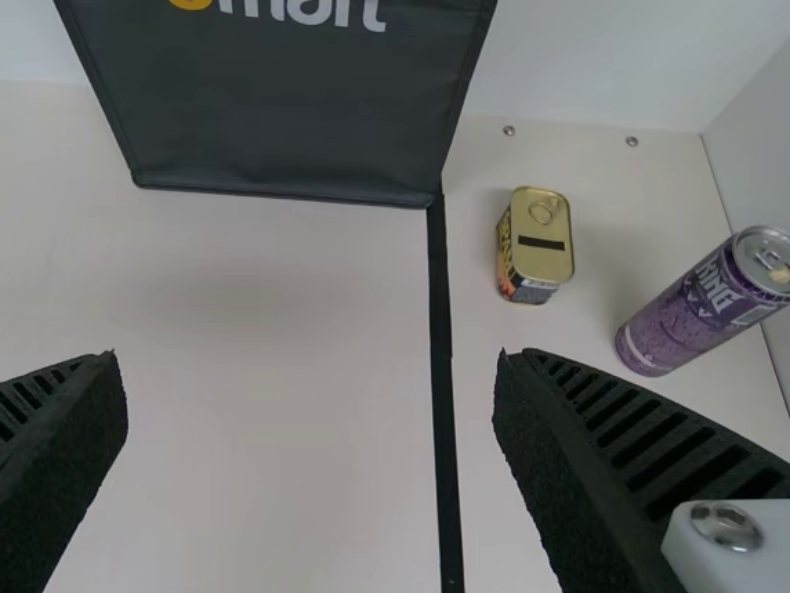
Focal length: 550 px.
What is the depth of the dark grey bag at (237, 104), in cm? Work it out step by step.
Real size ≈ 29.3 cm
Opposite edges: (101, 104), (461, 104)
Apparent size = 461 − 101 = 360 px
Distance from the camera = focal length × real size ÷ apparent size = 550 × 29.3 ÷ 360 = 44.8 cm
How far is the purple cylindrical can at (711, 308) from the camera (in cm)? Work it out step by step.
Real size ≈ 5.8 cm
Opposite edges: (689, 272), (730, 339)
Apparent size = √((730 − 689)² + (339 − 272)²) = 79 px
Distance from the camera = focal length × real size ÷ apparent size = 550 × 5.8 ÷ 79 = 40.4 cm
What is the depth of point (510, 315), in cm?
49.9
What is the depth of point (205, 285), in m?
0.49
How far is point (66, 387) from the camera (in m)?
0.10
